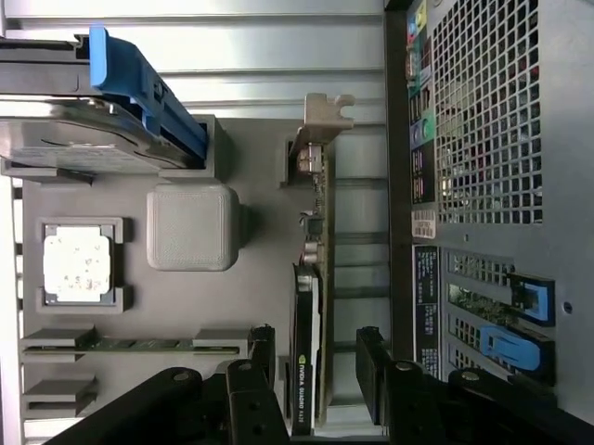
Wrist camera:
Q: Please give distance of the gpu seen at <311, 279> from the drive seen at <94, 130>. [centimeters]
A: about 11.5 cm
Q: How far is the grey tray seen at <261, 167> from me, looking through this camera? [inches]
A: about 10.3 in
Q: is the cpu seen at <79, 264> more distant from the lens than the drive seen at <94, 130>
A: yes
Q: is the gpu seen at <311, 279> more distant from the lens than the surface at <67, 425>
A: no
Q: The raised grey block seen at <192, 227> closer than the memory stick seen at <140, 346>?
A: yes
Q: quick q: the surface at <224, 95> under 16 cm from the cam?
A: no
